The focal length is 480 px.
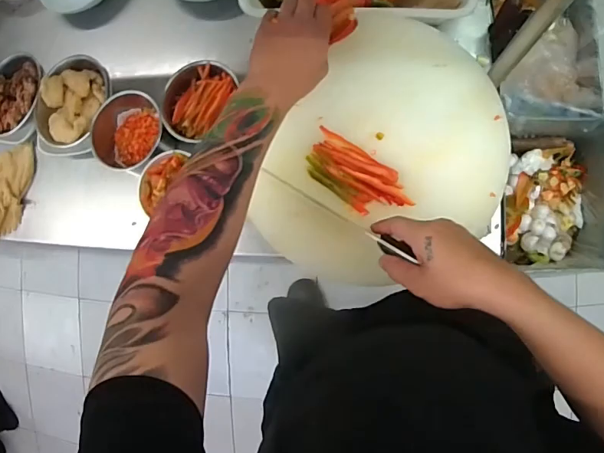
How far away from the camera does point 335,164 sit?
58.9 centimetres

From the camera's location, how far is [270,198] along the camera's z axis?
4.836ft

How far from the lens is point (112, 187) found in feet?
2.528

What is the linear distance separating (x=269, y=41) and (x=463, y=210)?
0.317 metres

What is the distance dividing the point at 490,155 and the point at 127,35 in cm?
66.2

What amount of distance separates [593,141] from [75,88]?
105.7 cm

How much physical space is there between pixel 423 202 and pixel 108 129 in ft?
1.623

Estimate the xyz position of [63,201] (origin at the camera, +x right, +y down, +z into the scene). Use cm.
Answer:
(-42.8, -3.6, 76.7)

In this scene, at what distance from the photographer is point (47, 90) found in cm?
69.5

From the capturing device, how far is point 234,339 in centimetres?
148.5

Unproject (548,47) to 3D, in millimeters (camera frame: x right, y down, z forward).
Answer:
(553, -408, 918)

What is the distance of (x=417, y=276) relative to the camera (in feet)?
1.482

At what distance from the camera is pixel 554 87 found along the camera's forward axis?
34.13 inches

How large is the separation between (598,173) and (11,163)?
1208 millimetres

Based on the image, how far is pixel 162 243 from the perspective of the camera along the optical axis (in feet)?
1.292

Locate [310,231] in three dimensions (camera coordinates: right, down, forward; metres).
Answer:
(0.028, 0.016, 1.521)

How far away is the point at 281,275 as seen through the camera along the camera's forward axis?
1.539 metres

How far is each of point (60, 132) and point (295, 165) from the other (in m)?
0.405

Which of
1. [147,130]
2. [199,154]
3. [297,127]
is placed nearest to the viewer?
[199,154]

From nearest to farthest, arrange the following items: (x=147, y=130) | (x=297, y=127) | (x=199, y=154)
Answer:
(x=199, y=154)
(x=297, y=127)
(x=147, y=130)

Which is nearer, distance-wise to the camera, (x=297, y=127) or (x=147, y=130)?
(x=297, y=127)

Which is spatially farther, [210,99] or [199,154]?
[210,99]
